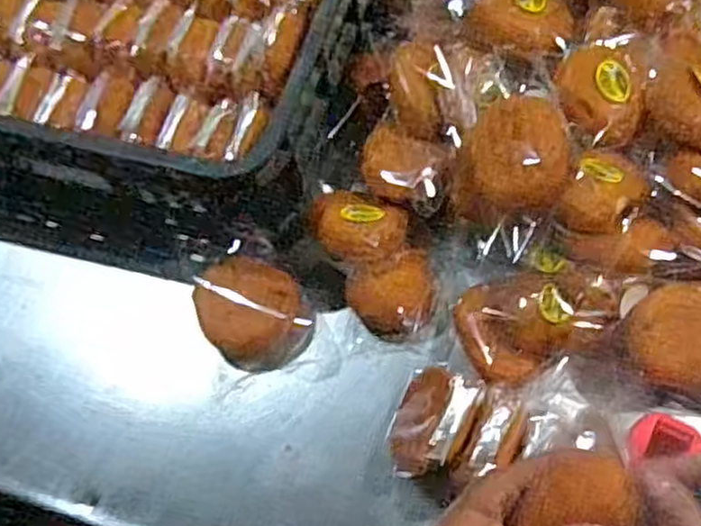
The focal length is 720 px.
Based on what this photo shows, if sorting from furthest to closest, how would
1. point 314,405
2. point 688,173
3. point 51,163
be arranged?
point 51,163 > point 314,405 > point 688,173

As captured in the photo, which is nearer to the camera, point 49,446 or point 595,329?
point 595,329

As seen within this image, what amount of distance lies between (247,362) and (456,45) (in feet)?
1.193

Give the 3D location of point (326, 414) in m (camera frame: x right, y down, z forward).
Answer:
(-0.017, 0.143, 0.688)

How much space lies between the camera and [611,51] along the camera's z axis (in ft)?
2.086

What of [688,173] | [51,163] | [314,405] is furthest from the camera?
[51,163]

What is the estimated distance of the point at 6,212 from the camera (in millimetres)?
818

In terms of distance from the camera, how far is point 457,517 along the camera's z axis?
0.406m

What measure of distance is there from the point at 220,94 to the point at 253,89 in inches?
1.36

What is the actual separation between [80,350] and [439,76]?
0.445 m

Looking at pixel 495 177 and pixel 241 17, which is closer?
pixel 495 177

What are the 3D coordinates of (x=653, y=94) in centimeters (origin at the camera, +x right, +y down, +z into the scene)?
(27.1, -15.1, 60.5)

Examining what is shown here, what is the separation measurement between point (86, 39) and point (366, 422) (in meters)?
0.474

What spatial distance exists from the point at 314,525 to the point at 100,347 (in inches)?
11.06

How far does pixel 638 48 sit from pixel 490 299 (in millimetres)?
273

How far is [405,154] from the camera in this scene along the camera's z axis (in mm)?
718

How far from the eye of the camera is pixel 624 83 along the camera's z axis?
0.625m

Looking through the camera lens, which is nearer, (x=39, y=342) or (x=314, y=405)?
(x=314, y=405)

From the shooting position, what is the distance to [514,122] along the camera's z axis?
2.011 ft

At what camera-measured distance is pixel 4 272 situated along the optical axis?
2.716 ft

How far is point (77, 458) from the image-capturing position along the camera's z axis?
723mm

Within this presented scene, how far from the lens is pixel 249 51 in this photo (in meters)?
0.765

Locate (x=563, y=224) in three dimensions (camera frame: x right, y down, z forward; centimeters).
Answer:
(18.6, -3.3, 60.0)
